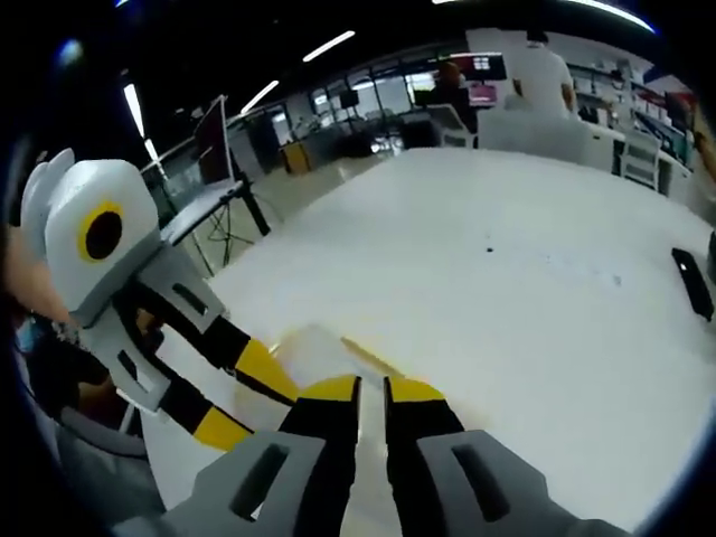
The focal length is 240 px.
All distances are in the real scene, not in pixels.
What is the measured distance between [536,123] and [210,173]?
1098mm

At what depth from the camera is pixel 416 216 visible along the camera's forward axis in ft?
1.419

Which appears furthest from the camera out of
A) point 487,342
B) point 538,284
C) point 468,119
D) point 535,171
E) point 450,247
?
point 468,119

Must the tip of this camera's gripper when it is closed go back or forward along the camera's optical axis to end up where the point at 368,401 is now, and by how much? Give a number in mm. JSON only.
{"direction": "forward", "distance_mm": 69}

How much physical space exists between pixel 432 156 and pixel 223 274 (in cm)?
76.2

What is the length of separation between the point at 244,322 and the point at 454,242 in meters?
0.346

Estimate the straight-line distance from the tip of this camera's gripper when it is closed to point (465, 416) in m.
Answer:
0.102

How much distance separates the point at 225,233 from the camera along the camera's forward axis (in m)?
0.884

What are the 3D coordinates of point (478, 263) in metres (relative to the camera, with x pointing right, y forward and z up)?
(0.148, 0.295, 0.012)

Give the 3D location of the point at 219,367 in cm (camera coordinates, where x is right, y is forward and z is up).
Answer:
(-8.7, 11.2, -5.6)

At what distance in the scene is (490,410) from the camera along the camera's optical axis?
0.157 meters

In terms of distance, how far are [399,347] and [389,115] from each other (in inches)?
188.47

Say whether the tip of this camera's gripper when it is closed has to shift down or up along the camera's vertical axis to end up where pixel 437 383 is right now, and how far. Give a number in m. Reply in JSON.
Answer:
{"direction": "down", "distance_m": 0.046}

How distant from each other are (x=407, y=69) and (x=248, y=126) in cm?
333.6

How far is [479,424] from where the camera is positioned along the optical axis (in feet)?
0.495

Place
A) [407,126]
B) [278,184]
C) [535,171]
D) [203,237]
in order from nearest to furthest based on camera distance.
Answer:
[535,171] → [203,237] → [407,126] → [278,184]

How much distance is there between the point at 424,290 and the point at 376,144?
477.4 cm

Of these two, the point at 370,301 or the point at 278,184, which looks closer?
the point at 370,301

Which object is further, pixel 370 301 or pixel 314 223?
pixel 314 223

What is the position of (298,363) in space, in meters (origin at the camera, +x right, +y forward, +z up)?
(-0.079, 0.249, -0.104)

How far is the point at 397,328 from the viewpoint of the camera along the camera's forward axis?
0.254 metres

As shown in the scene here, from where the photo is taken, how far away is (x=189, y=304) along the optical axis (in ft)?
0.344

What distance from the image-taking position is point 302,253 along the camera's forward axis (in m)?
0.439

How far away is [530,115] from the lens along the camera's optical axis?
0.558 metres

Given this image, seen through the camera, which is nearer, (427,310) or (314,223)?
(427,310)

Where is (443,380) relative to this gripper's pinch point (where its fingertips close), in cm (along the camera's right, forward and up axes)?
(5.8, 6.5, -4.4)

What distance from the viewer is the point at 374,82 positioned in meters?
3.537
